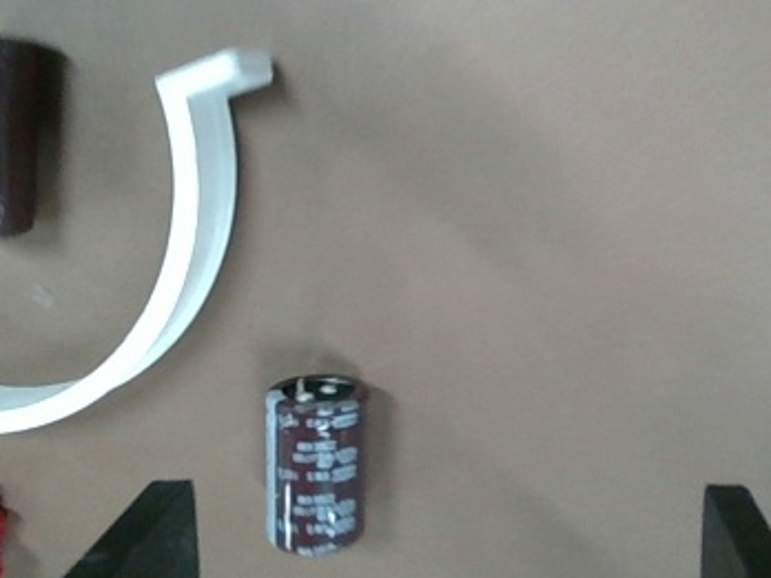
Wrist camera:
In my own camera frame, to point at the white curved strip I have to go up.
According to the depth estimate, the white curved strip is 0.25 m from the camera.
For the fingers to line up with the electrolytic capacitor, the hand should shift 0.05 m to the left.
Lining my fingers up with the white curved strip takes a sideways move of 0.08 m to the left.
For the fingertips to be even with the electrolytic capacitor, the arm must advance 0.08 m.
